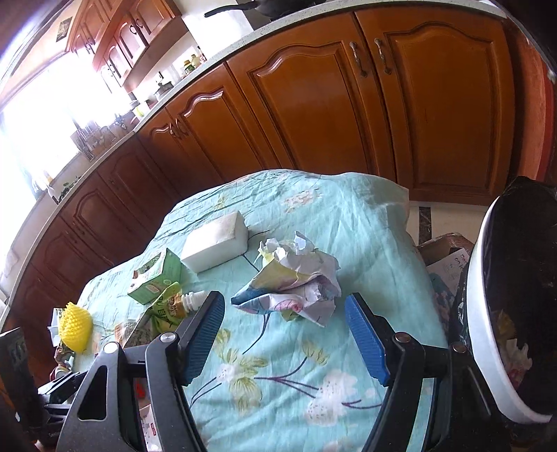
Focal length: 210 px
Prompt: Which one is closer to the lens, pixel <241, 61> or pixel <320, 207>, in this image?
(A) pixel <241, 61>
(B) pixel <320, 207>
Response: B

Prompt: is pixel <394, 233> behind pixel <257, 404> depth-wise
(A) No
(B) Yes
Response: B

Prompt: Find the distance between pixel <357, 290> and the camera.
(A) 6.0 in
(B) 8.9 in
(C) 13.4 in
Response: A

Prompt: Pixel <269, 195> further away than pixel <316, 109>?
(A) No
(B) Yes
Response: A

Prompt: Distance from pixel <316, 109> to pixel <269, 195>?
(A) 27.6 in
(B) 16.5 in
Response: B

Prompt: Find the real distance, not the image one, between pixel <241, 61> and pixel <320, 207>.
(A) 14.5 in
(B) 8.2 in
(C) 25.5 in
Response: C

